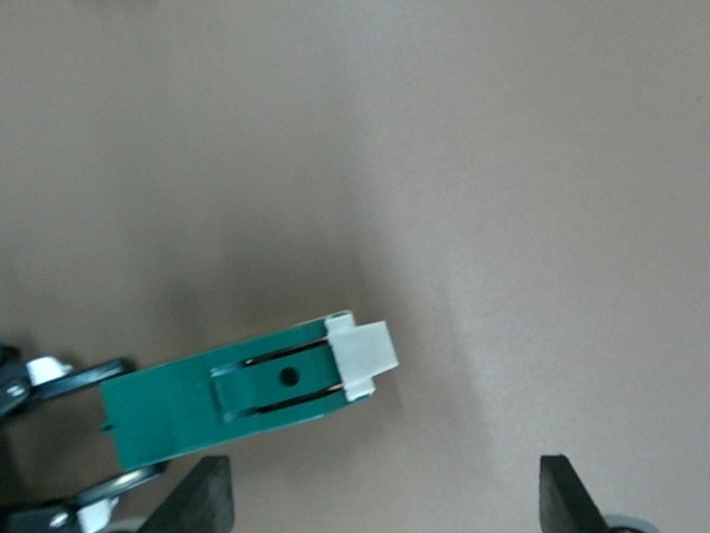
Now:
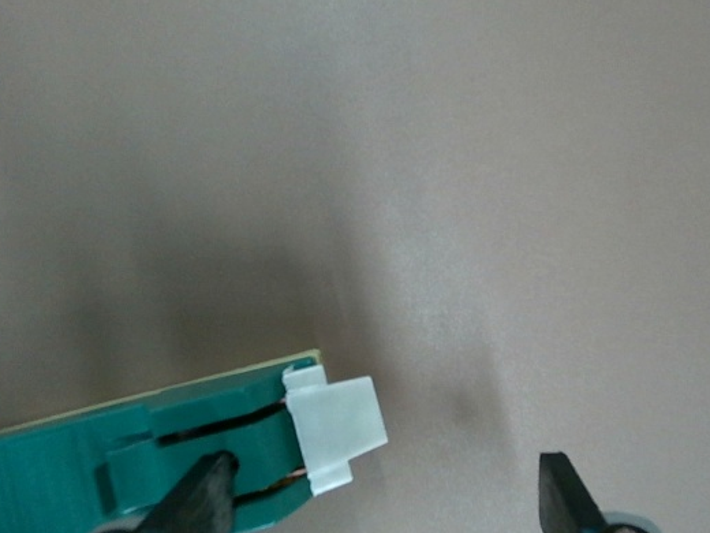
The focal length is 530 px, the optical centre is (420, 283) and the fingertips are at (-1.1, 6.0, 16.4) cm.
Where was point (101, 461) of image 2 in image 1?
[211, 380]
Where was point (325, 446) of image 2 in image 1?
[355, 367]
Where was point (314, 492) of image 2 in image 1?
[349, 399]
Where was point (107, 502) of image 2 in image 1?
[216, 405]
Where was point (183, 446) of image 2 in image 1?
[262, 366]
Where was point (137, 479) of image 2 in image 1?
[232, 391]
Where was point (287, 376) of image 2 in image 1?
[328, 321]
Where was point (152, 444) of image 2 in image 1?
[241, 368]
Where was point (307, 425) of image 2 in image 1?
[343, 353]
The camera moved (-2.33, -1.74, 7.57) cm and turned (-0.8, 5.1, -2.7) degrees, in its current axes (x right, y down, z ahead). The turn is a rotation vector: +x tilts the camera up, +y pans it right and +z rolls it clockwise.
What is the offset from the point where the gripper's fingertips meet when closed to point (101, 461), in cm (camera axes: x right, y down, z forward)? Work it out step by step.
Same point in image 1: (211, 380)
Lens distortion: small
Corrected for the turn = (211, 380) rotated by (0.8, -5.1, 2.7) degrees = (151, 365)
Parallax in y = 365 - 461 = -96 px
Pixels from centre = 365 - 283 = 82 px
Depth = (focal length * move down - pixels from centre * move ahead) / parallax = (530 * (-1.74) - 82 * 7.57) / (-96) = (-922.2 - 620.74) / (-96) = -1542.94 / (-96) = 16.1 cm
Right of the camera = (x - centre x) * depth / focal length = (101 - 420) * 16.1 / 530 = -9.7 cm
Down from the camera = (y - centre y) * depth / focal length = (461 - 283) * 16.1 / 530 = 5.4 cm
Offset = (right, down, depth) - fingertips = (-9.7, 5.4, 16.1) - (-1.1, 6.0, 16.4) = (-8.6, -0.6, -0.3) cm
Would closing now pinch that exact spot? no
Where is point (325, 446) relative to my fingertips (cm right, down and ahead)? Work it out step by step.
Same point in image 1: (355, 367)
Lens distortion: small
Corrected for the turn = (355, 367) rotated by (0.8, -5.1, 2.7) degrees = (303, 356)
Parallax in y = 356 - 446 = -90 px
Pixels from centre = 356 - 283 = 73 px
Depth = (focal length * move down - pixels from centre * move ahead) / parallax = (530 * (-1.74) - 73 * 7.57) / (-90) = (-922.2 - 552.61) / (-90) = -1474.81 / (-90) = 16.4 cm
Right of the camera = (x - centre x) * depth / focal length = (325 - 420) * 16.4 / 530 = -2.9 cm
Down from the camera = (y - centre y) * depth / focal length = (446 - 283) * 16.4 / 530 = 5.0 cm
Offset = (right, down, depth) - fingertips = (-2.9, 5.0, 16.4) - (-1.1, 6.0, 16.4) = (-1.8, -1.0, 0.0) cm
Would closing now pinch that exact spot? yes
